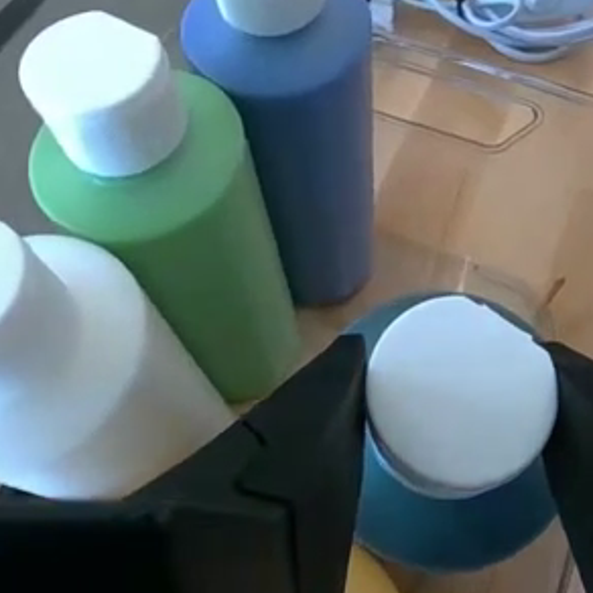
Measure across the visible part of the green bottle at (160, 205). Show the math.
Real span ≈ 4.1 cm
Edges: (112, 253), (241, 126)
Span in pixels = √((241 − 112)² + (253 − 126)²) = 181 px
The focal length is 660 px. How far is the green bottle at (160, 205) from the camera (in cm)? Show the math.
Distance from the camera = focal length × real span / span in pixels = 660 × 4.1 / 181 = 15.0 cm
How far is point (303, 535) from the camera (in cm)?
6.4
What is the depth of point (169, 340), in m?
0.153
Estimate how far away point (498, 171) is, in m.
0.319
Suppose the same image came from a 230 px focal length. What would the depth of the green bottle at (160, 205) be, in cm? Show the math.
Distance from the camera = focal length × real span / span in pixels = 230 × 4.1 / 181 = 5.2 cm
